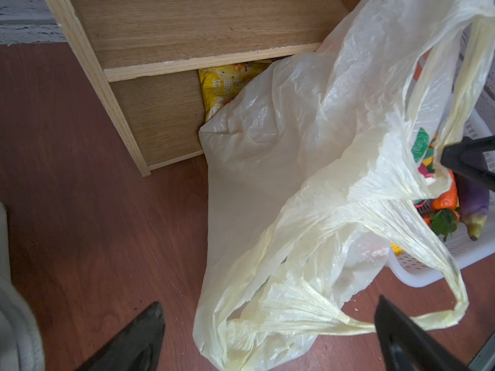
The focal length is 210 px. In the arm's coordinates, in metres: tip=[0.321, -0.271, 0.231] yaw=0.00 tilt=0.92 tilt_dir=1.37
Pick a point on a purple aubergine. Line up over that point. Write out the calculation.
Purple aubergine: at (474, 195)
Going straight down, the gripper lands at: (225, 300)
Offset right in the image ~ 0.397 m
Offset up in the image ~ 0.147 m
Image right, in the arm's axes = (cos(yaw), sin(yaw)) = (cos(0.00), sin(0.00)) = (1.000, 0.000)
Image up, in the arm's axes = (-sin(yaw), cos(yaw)) = (0.000, 1.000)
Move = offset right * image right + offset up * image up = 0.397 * (1.000, 0.000) + 0.147 * (0.000, 1.000) = (0.397, 0.147) m
Goal = tip + move = (0.321, -0.271) + (0.397, 0.147) = (0.718, -0.124) m
Distance to move = sqrt(0.397**2 + 0.147**2) = 0.423 m
Already lined up (within 0.02 m)? 0.423 >= 0.02, so no
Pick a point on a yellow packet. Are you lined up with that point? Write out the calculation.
Yellow packet: at (224, 80)
Going straight down, the gripper lands at: (225, 300)
Offset right in the image ~ -0.033 m
Offset up in the image ~ 0.315 m
Image right, in the arm's axes = (cos(yaw), sin(yaw)) = (cos(0.00), sin(0.00)) = (1.000, 0.000)
Image up, in the arm's axes = (-sin(yaw), cos(yaw)) = (0.000, 1.000)
Move = offset right * image right + offset up * image up = -0.033 * (1.000, 0.000) + 0.315 * (0.000, 1.000) = (-0.033, 0.315) m
Goal = tip + move = (0.321, -0.271) + (-0.033, 0.315) = (0.288, 0.044) m
Distance to move = sqrt((-0.033)**2 + 0.315**2) = 0.317 m
Lined up (within 0.02 m)? 0.317 >= 0.02, so no
